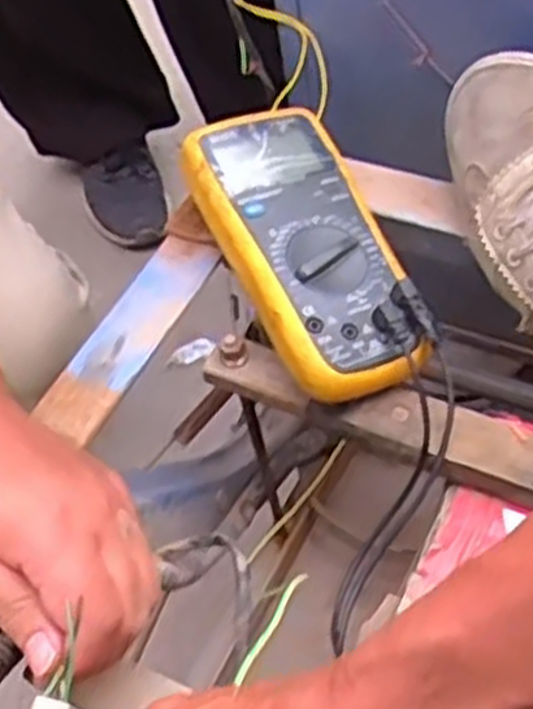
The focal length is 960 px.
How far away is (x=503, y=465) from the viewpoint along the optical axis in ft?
1.581

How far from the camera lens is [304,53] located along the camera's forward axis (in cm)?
60.9

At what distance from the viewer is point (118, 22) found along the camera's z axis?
1051mm

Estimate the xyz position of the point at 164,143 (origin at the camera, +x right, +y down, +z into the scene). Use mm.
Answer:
(-128, -266, 1213)

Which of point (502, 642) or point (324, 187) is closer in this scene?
point (502, 642)

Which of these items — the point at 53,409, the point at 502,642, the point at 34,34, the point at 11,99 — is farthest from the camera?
the point at 11,99

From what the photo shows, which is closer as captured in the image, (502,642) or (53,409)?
(502,642)

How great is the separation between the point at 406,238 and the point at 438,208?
0.089 feet

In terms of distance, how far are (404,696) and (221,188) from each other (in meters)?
0.309

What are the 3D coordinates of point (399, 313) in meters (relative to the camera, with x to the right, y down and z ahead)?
(0.070, -0.021, 0.499)

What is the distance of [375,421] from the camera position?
512 millimetres

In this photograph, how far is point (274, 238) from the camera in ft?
1.681

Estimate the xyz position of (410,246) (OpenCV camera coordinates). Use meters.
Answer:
(0.086, -0.065, 0.572)

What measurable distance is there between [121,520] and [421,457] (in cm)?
16.6

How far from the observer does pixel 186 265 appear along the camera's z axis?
0.547m

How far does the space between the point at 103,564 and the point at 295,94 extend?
1.182ft

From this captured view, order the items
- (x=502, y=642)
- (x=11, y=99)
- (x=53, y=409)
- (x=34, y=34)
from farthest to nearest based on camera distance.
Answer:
(x=11, y=99) → (x=34, y=34) → (x=53, y=409) → (x=502, y=642)

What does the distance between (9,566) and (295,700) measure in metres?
0.147

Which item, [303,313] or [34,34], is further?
[34,34]

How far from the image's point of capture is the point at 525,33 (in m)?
0.526

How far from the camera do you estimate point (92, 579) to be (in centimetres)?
38.8

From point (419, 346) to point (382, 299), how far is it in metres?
0.032

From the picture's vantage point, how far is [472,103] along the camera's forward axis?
0.510 metres
